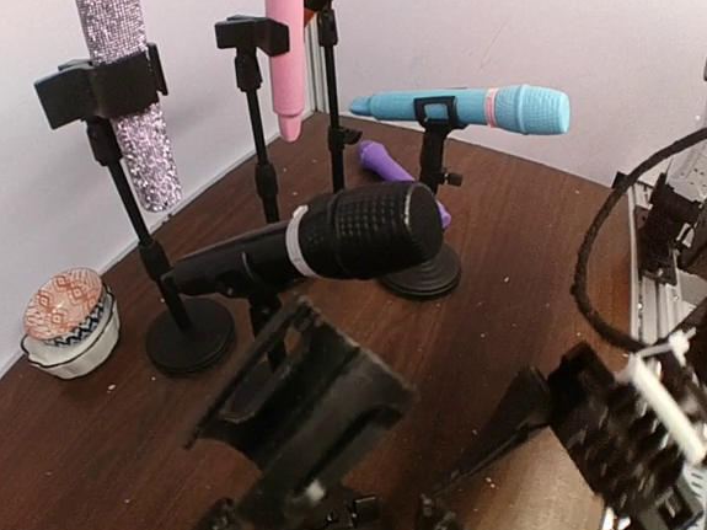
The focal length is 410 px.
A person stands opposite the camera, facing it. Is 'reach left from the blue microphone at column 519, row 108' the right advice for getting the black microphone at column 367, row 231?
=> No
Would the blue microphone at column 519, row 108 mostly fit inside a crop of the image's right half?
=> Yes
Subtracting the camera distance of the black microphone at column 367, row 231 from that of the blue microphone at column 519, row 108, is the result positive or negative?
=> Positive
